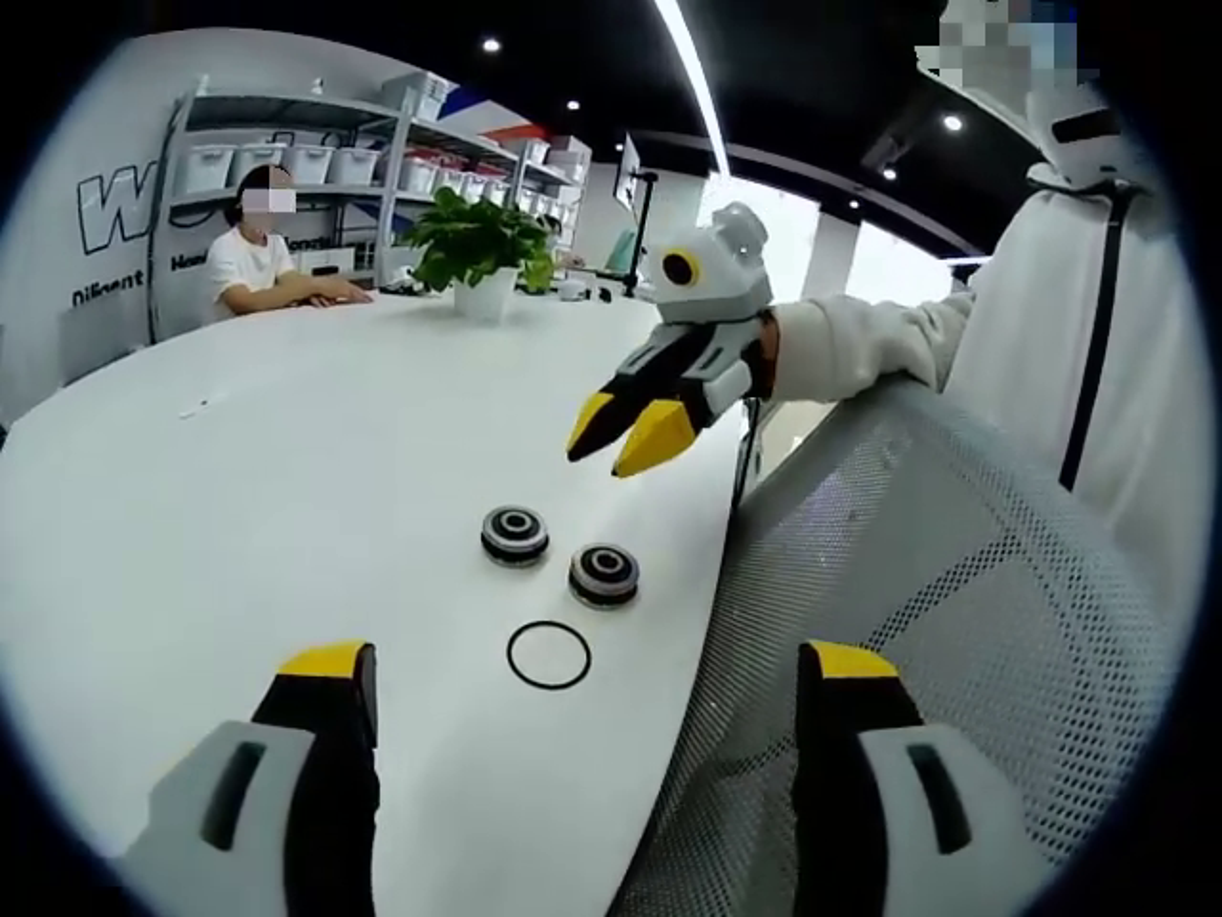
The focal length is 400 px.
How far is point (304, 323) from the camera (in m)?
0.674
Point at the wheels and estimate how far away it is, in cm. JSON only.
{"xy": [514, 533], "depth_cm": 24.7}
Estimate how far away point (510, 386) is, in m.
0.516
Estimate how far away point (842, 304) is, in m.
0.269
